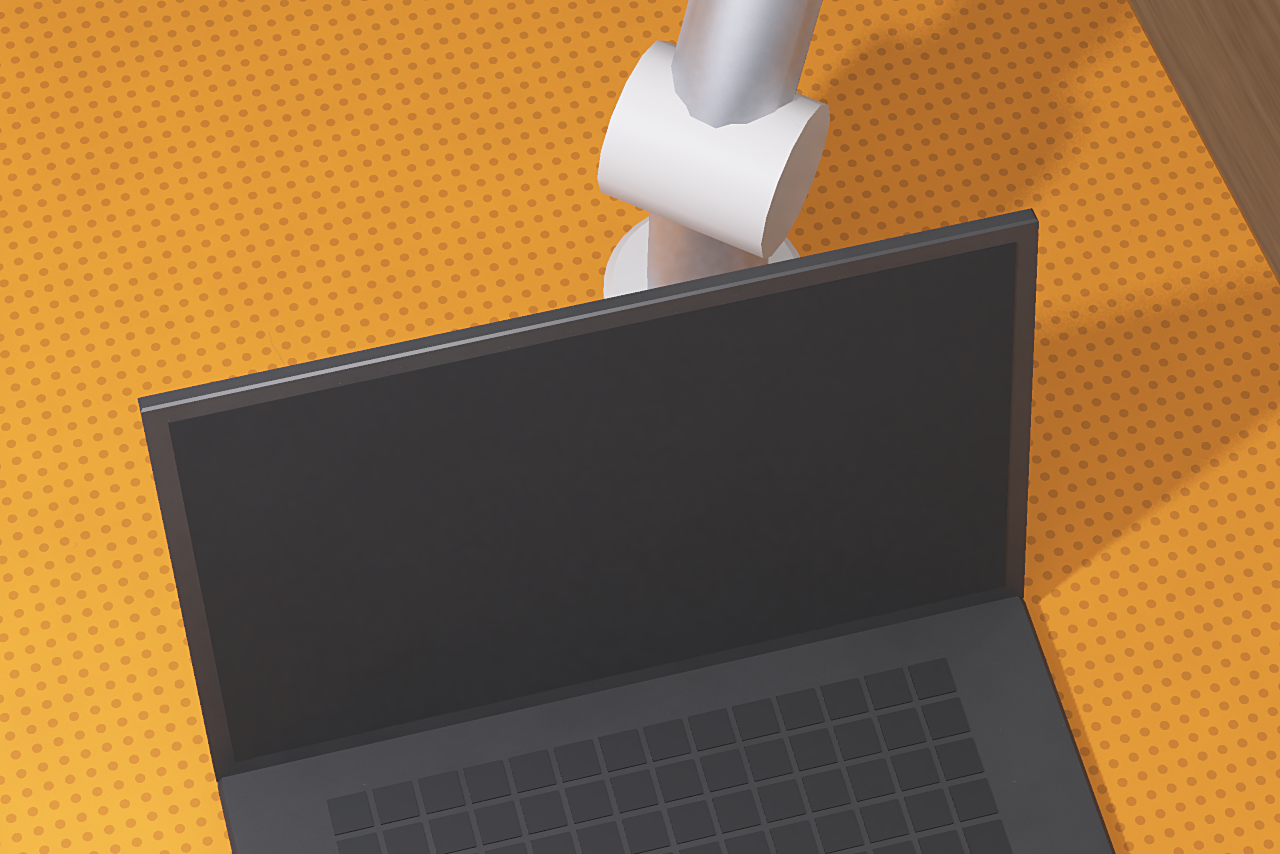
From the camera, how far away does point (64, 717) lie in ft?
4.914

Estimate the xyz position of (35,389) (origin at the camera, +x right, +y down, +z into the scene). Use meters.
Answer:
(-0.264, -0.016, 1.579)

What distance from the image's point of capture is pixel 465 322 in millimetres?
1601

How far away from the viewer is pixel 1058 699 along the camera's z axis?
149.8 centimetres

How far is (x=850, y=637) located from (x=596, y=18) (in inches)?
13.73

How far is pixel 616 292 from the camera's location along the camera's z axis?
1569 millimetres

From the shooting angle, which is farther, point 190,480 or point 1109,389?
point 1109,389

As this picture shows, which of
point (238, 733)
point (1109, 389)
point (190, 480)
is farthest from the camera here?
point (1109, 389)

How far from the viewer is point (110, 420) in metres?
1.572

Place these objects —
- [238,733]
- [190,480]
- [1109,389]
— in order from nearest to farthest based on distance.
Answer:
[190,480]
[238,733]
[1109,389]

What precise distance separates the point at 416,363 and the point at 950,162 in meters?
0.394

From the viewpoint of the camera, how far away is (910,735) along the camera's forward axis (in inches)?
58.50

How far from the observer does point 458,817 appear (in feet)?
4.801

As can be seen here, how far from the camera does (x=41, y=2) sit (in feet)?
5.538

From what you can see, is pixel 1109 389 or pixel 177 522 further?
pixel 1109 389

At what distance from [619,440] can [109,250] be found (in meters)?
0.330

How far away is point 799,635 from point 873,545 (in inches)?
2.18

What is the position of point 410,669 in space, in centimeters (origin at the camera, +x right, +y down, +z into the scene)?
(-9.3, 9.8, 145.5)

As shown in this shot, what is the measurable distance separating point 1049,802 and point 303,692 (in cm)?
30.7

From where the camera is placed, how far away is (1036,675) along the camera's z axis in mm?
1502

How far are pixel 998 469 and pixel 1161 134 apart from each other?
26.6cm

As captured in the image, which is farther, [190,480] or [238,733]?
[238,733]

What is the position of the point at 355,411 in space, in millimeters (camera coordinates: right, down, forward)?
(-106, -6, 1349)
